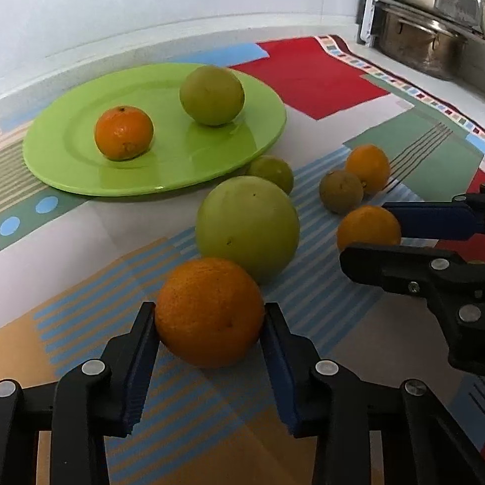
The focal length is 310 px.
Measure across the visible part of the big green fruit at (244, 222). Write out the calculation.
Real span ~ 4.7 cm
Opposite edges: (202, 202), (296, 248)
Span in the image = sqrt((296 - 202)**2 + (248 - 202)**2) = 105 px
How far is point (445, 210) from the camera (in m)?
0.113
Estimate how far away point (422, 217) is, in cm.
12.5
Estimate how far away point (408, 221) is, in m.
0.133
